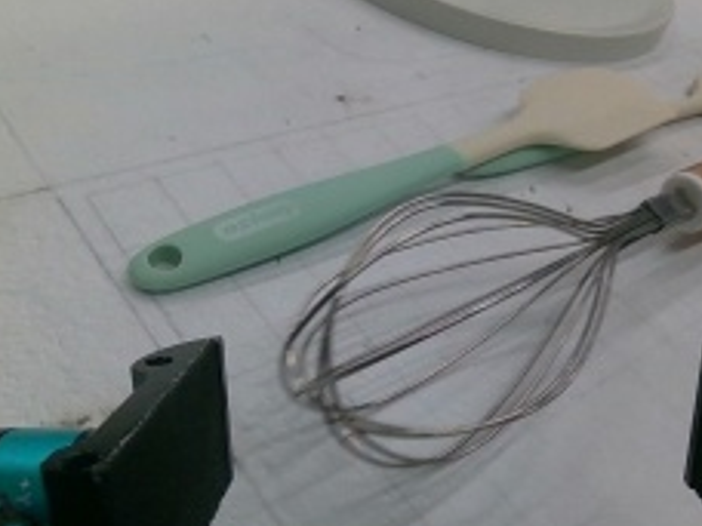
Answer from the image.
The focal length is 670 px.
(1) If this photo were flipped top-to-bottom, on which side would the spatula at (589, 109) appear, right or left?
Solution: right
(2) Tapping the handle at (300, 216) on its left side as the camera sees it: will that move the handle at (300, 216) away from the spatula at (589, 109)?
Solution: no
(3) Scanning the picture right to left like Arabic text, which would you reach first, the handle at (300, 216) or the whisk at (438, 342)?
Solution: the whisk
